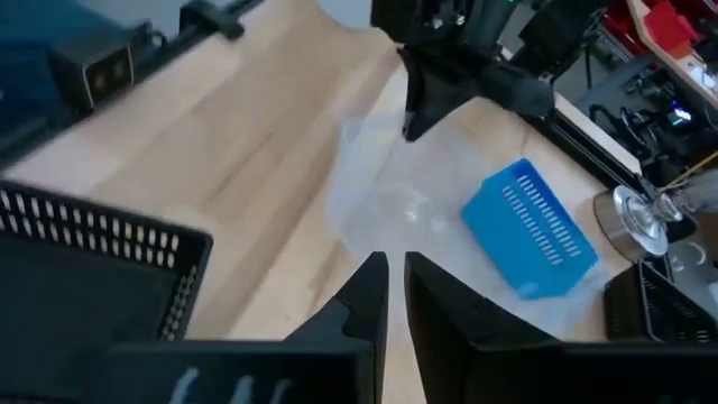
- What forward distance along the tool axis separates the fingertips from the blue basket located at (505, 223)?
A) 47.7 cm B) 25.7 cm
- B) 25.7 cm
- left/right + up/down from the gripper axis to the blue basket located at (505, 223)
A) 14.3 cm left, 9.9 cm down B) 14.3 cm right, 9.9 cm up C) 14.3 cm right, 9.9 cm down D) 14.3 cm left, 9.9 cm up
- C) 14.3 cm right, 9.9 cm down
